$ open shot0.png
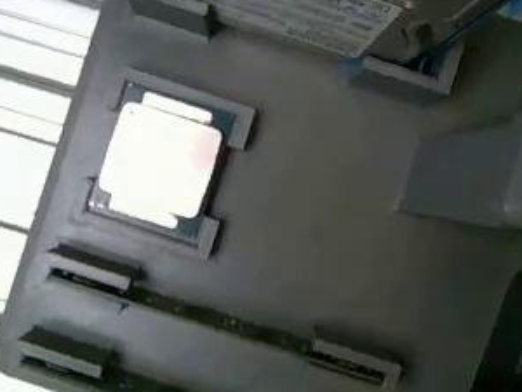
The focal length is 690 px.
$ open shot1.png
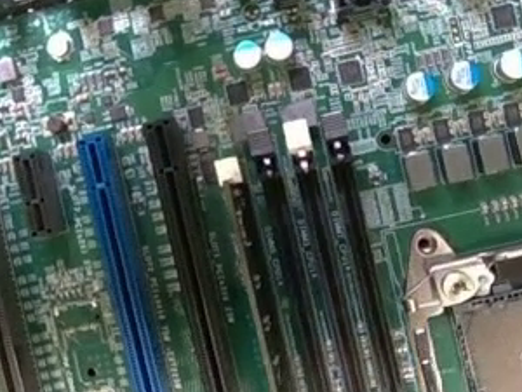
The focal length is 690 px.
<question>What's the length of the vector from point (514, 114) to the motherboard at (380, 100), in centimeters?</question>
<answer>3.8 cm.</answer>
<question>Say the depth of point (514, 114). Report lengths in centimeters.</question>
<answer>19.9 cm.</answer>
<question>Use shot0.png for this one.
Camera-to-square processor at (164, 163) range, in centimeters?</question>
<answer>27.2 cm.</answer>
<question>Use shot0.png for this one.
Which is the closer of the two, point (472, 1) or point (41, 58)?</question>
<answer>Point (472, 1).</answer>
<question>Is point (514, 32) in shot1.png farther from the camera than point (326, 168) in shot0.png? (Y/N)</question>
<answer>N.</answer>
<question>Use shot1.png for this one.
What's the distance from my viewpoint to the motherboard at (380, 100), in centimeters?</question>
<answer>20.2 cm.</answer>
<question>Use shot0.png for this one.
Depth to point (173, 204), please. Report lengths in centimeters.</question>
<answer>27.3 cm.</answer>
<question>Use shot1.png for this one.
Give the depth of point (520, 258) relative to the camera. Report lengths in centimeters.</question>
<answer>20.1 cm.</answer>
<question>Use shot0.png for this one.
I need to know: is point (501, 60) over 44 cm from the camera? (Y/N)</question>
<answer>N.</answer>
